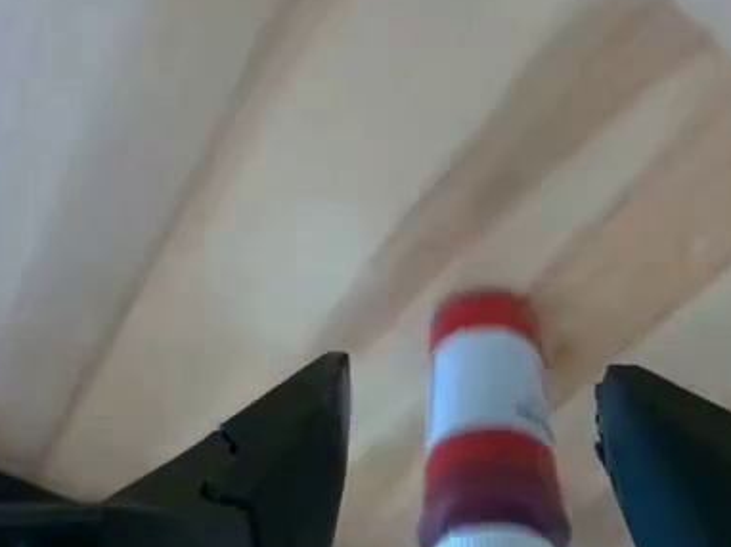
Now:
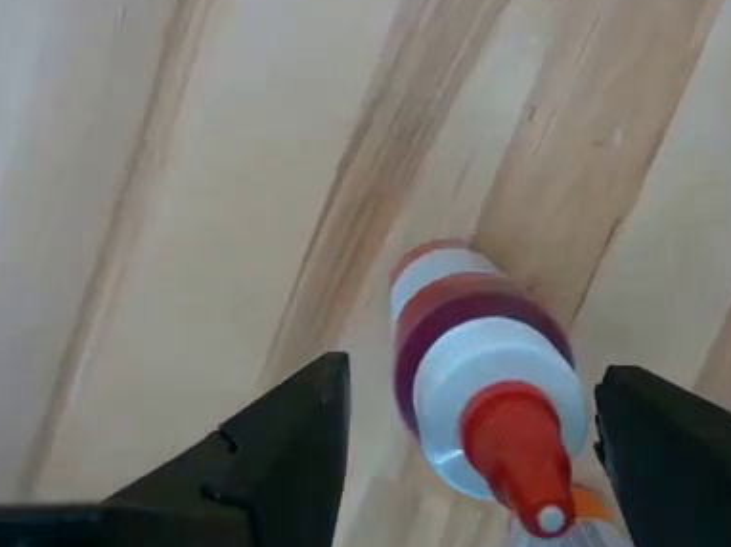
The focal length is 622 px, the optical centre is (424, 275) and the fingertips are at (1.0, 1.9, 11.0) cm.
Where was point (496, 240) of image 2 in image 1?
[548, 299]
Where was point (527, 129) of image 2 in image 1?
[614, 213]
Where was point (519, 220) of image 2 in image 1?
[576, 290]
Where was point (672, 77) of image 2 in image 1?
out of view
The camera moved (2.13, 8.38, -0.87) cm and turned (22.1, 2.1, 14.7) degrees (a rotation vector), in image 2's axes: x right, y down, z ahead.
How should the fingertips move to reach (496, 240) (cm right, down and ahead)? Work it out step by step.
Match in image 1: (548, 299)
Lens distortion: small
Without the rotation = (548, 299) rotated by (-22.1, -2.1, -14.7) degrees = (569, 518)
Disparity in y = 518 - 240 = 278 px
Pixels from centre = 518 - 275 = 243 px
Depth = (focal length × move down - pixels from centre × move ahead) / disparity = (622 × 8.38 - 243 × (-0.87)) / 278 = (5212.36 - (-211.41)) / 278 = 5423.77 / 278 = 19.5 cm
Right of the camera = (x - centre x) × depth / focal length = (496 - 424) × 19.5 / 622 = 2.3 cm
Down from the camera = (y - centre y) × depth / focal length = (240 - 275) × 19.5 / 622 = -1.1 cm
Offset = (right, down, depth) - fingertips = (2.3, -1.1, 19.5) - (1.0, 1.9, 11.0) = (1.3, -3.0, 8.5) cm
Between the fingers? no
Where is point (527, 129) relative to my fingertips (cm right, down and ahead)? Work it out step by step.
Match in image 1: (614, 213)
Lens distortion: small
Without the rotation = (614, 213) rotated by (-22.1, -2.1, -14.7) degrees = (602, 410)
Disparity in y = 410 - 129 = 281 px
Pixels from centre = 410 - 275 = 135 px
Depth = (focal length × move down - pixels from centre × move ahead) / disparity = (622 × 8.38 - 135 × (-0.87)) / 281 = (5212.36 - (-117.45)) / 281 = 5329.81 / 281 = 19.0 cm
Right of the camera = (x - centre x) × depth / focal length = (527 - 424) × 19.0 / 622 = 3.1 cm
Down from the camera = (y - centre y) × depth / focal length = (129 - 275) × 19.0 / 622 = -4.5 cm
Offset = (right, down, depth) - fingertips = (3.1, -4.5, 19.0) - (1.0, 1.9, 11.0) = (2.1, -6.4, 8.0) cm
Between the fingers? no
